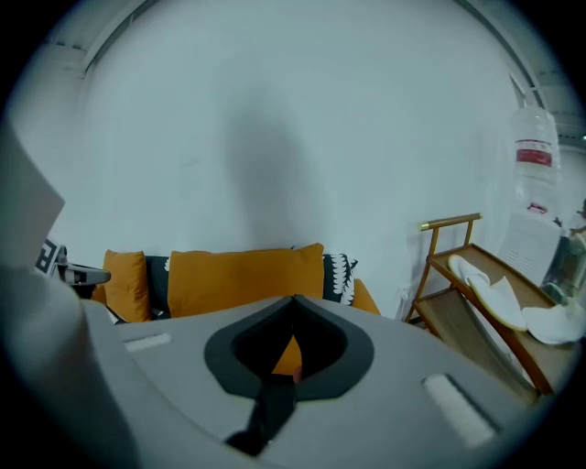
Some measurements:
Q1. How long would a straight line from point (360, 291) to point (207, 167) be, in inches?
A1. 25.8 in

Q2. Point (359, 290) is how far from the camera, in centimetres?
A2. 42.8 cm

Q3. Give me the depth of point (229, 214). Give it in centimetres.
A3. 43.7 cm

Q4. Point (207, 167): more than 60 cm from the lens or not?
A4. No

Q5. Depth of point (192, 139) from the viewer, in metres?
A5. 0.354 m

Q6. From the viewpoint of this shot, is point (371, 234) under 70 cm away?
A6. Yes

